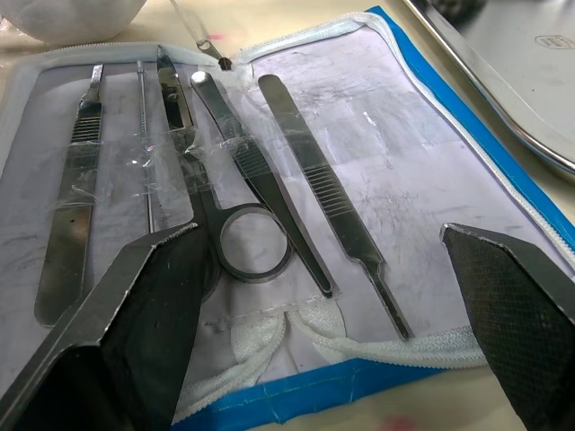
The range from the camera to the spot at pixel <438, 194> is 0.11 meters.
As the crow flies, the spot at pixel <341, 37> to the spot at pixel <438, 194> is 0.11 meters.
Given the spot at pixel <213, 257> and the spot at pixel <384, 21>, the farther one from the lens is the spot at pixel <384, 21>.
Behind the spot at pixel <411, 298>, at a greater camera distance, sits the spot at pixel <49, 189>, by 0.03 meters.
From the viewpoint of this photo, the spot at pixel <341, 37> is 0.18 meters away.
